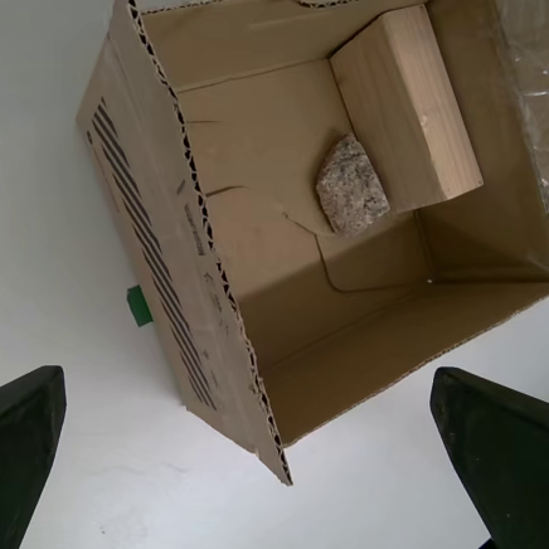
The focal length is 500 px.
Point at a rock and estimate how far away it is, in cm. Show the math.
Location: (349, 188)
Endpoints: (330, 153), (367, 227)
Size in the image = √((367 − 330)² + (227 − 153)²) = 83 px
Physical size ≈ 5.8 cm
Depth = focal length × physical size / size in the image = 500 × 5.8 / 83 = 34.9 cm
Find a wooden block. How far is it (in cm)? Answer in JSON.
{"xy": [394, 84], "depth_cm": 31.8}
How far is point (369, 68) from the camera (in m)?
0.330
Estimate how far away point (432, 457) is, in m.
0.419
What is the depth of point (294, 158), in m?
0.349
